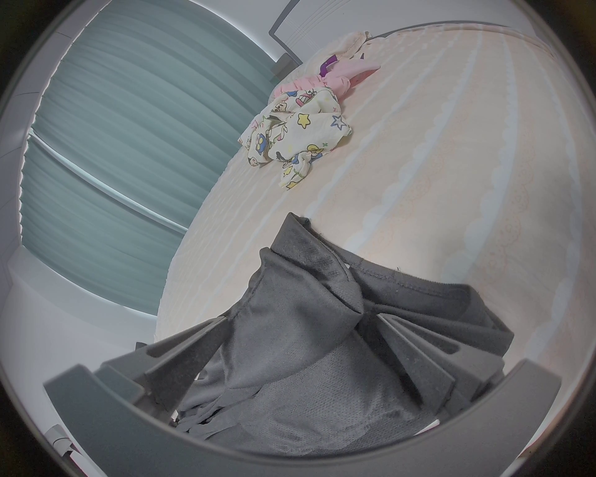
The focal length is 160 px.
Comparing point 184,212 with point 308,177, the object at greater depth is point 184,212.
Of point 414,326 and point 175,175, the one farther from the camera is point 175,175.
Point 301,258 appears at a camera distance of 15.2 centimetres.
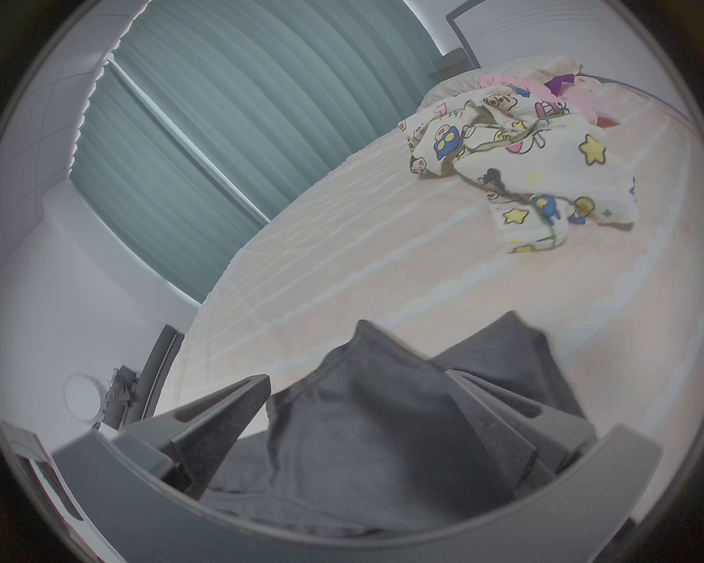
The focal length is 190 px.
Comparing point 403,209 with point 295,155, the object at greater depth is point 295,155.
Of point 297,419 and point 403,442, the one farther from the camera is point 297,419.
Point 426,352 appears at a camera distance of 12.4 centimetres.
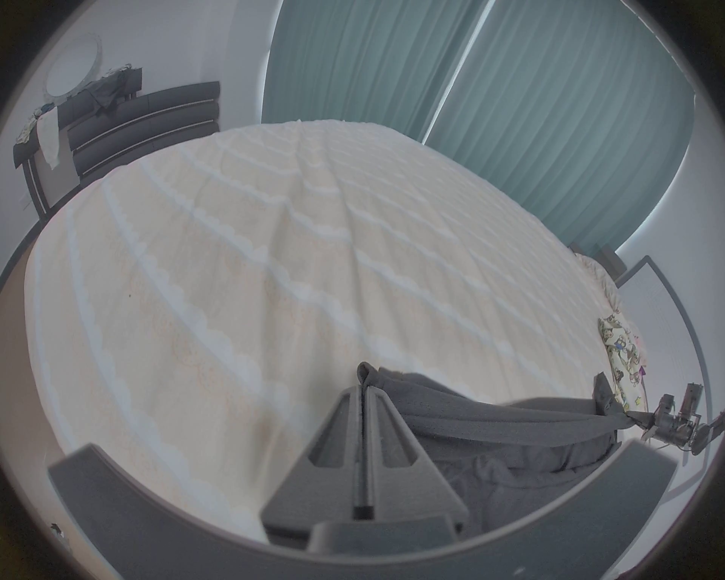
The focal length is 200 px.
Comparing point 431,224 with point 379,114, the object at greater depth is point 379,114.
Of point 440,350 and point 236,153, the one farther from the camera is point 236,153.
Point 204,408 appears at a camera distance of 8.8 centimetres.
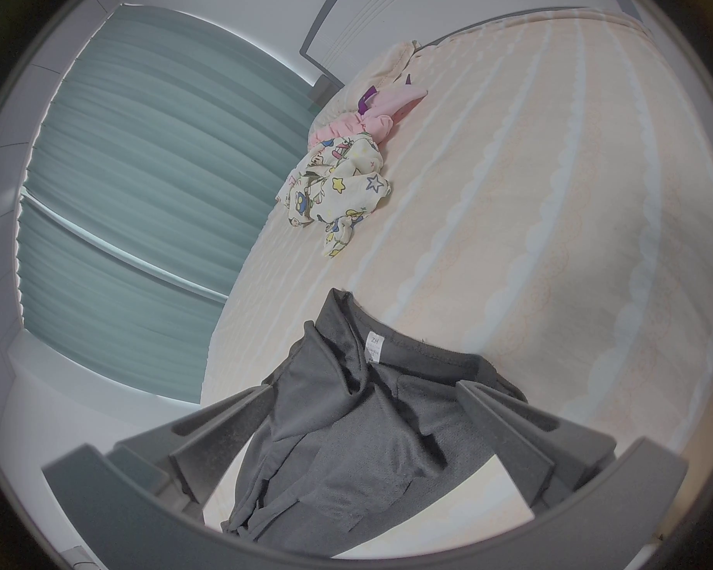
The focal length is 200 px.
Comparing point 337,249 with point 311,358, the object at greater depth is point 337,249.
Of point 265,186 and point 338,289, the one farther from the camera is point 265,186.
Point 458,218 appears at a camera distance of 16.6 centimetres.
